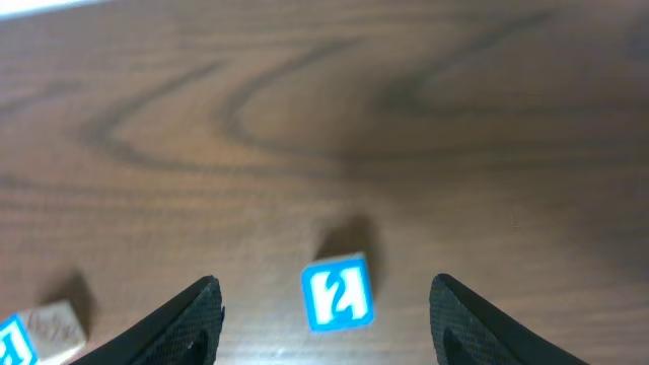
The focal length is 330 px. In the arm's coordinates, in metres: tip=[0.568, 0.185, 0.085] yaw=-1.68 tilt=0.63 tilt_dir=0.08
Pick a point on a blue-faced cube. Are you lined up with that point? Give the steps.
Blue-faced cube: at (337, 289)
Going straight down, the gripper lands at: (339, 281)
Error right in the picture: about -0.002 m
Error up in the picture: about -0.004 m
Picture right, in the arm's axes = (cos(yaw), sin(yaw)) = (cos(-1.68), sin(-1.68)) = (-0.109, -0.994)
Picture up, in the arm's axes = (-sin(yaw), cos(yaw)) = (0.994, -0.109)
Move = error right * picture right + error up * picture up = -0.002 * (-0.109, -0.994) + (-0.004) * (0.994, -0.109) = (-0.004, 0.002) m
New position = tip + move = (0.568, 0.185) + (-0.004, 0.002) = (0.564, 0.187) m
Distance to move = sqrt((-0.004)^2 + 0.002^2) = 0.004 m
Lined up (within 0.02 m)? 0.004 < 0.02, so yes
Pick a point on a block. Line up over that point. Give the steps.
Block: at (42, 333)
Going straight down, the gripper lands at: (339, 281)
Error right in the picture: about -0.161 m
Error up in the picture: about -0.032 m
Picture right, in the arm's axes = (cos(yaw), sin(yaw)) = (cos(-1.68), sin(-1.68)) = (-0.109, -0.994)
Picture up, in the arm's axes = (-sin(yaw), cos(yaw)) = (0.994, -0.109)
Move = error right * picture right + error up * picture up = -0.161 * (-0.109, -0.994) + (-0.032) * (0.994, -0.109) = (-0.014, 0.164) m
New position = tip + move = (0.568, 0.185) + (-0.014, 0.164) = (0.554, 0.349) m
Distance to move = sqrt((-0.014)^2 + 0.164^2) = 0.165 m
Lined up before moving (within 0.02 m)? 0.165 >= 0.02, so no
